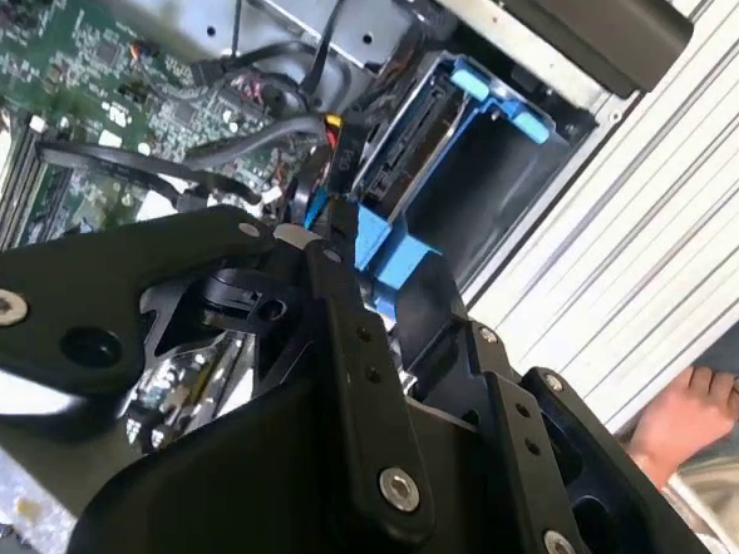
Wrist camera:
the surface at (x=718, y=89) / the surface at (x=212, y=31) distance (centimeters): 35.3
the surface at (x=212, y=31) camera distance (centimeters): 32.4
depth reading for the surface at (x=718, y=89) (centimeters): 34.8
